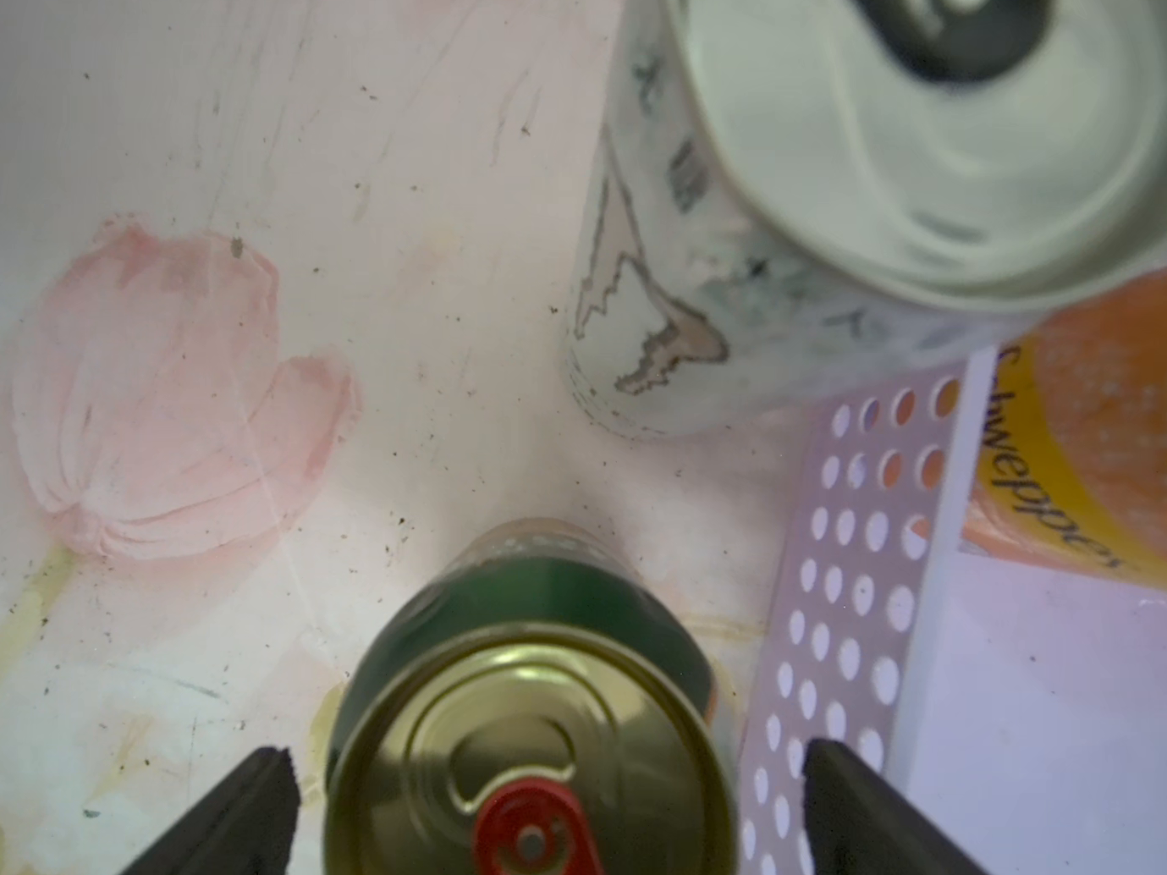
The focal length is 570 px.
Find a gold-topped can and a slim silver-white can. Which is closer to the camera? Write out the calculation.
Gold-topped can: pixel (527, 839), depth ≈ 7.5 cm
Slim silver-white can: pixel (905, 152), depth ≈ 4.9 cm
Comparison: 4.9 < 7.5
Answer: slim silver-white can
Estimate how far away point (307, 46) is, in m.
0.196
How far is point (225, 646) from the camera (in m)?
0.187
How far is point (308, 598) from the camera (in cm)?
18.9
